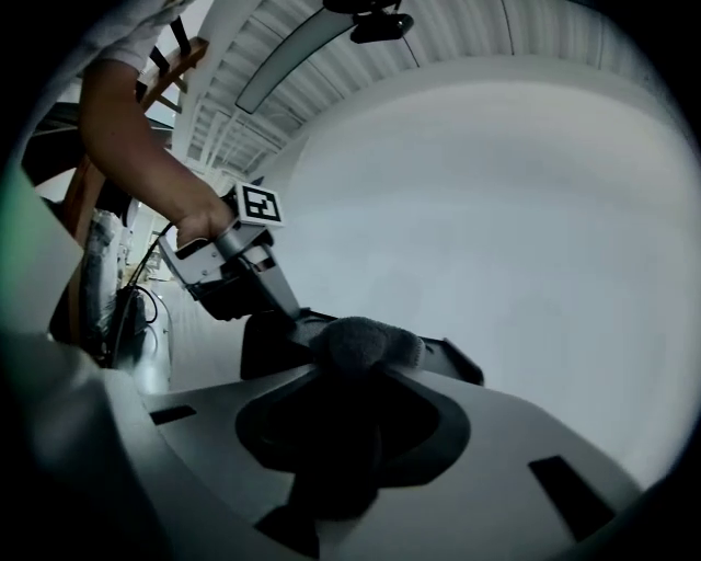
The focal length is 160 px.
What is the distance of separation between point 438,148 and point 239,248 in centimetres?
75.6

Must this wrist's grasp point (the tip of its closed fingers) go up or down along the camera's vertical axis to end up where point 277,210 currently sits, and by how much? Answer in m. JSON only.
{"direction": "up", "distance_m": 0.149}

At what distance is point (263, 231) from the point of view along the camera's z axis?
0.582 feet

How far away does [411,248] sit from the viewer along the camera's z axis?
1.700 feet

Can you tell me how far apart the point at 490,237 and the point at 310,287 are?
71.8 cm

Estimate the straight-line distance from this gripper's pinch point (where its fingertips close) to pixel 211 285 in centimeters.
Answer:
16.5

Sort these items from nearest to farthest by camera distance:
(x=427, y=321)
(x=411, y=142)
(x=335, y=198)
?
1. (x=427, y=321)
2. (x=411, y=142)
3. (x=335, y=198)

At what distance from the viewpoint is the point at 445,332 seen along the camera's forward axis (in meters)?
0.412

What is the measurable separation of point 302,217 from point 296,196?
0.239 m

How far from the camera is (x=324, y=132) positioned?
3.381ft

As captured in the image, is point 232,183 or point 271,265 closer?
point 271,265

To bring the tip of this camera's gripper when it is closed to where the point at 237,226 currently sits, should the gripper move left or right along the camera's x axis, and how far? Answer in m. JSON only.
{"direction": "left", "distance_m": 0.119}

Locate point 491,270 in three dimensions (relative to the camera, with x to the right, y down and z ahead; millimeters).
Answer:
(374, -35, 366)

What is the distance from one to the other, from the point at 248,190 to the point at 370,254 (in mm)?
479

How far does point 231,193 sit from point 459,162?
2.226 ft

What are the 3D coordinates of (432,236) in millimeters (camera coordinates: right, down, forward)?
(254, -148, 483)

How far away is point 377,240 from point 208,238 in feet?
1.736

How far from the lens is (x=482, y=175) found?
1.310ft

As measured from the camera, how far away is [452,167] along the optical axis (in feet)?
1.511

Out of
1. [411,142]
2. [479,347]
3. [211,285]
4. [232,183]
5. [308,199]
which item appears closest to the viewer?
[211,285]

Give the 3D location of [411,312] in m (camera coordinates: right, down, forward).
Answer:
(0.180, 0.091, 0.481)

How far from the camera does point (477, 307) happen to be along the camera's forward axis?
37.4cm

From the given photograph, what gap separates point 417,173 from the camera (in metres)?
0.539

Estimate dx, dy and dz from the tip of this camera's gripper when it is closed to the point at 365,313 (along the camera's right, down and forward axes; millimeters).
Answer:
(54, 57, 469)

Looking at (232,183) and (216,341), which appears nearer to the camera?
(216,341)

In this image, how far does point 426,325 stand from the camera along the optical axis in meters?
0.447

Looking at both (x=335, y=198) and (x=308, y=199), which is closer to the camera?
(x=335, y=198)
